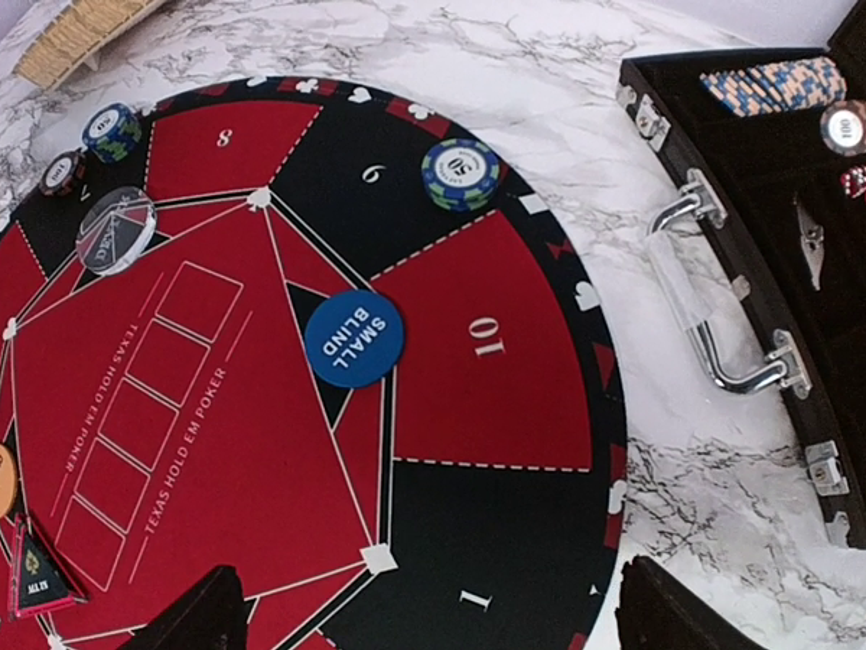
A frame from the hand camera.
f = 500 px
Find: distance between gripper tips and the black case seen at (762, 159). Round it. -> About 0.29 m.
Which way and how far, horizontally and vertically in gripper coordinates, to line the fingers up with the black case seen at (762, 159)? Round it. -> Right: 0.20 m and up: 0.08 m.
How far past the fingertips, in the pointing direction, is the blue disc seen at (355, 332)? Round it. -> About 0.15 m.
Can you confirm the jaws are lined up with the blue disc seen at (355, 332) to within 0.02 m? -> Nope.
